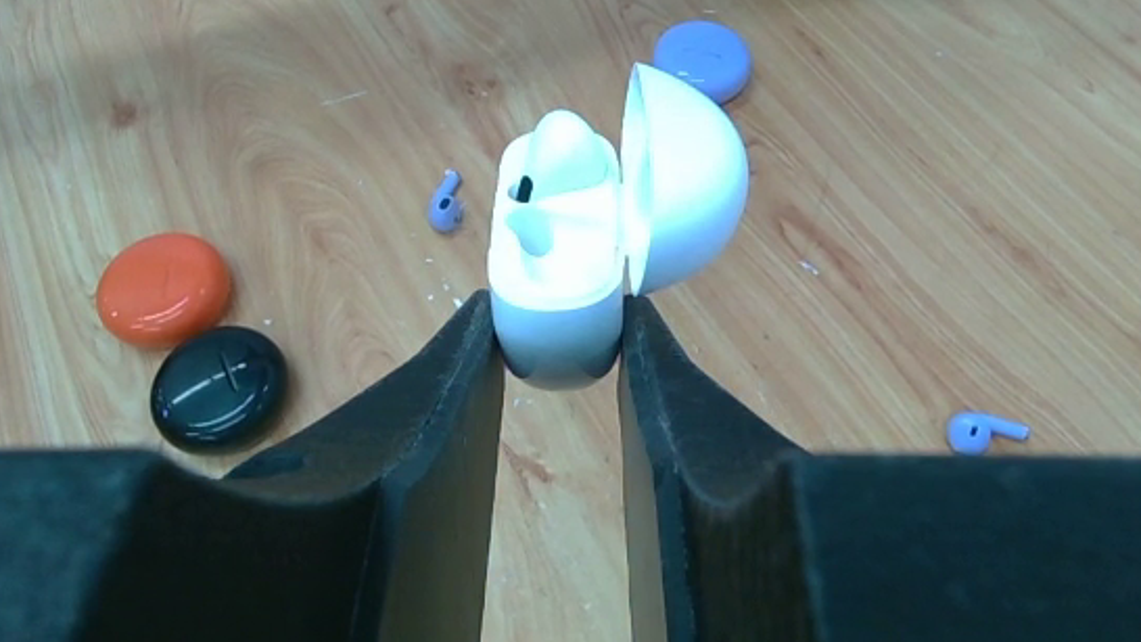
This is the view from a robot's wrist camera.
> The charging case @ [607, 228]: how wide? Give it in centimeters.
4.7 cm
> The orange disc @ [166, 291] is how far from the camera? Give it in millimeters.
316 mm
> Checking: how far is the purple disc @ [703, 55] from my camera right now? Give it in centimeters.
40.2 cm
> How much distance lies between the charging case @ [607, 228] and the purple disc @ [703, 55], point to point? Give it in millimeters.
292 mm
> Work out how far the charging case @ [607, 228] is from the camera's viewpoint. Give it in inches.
4.9 in
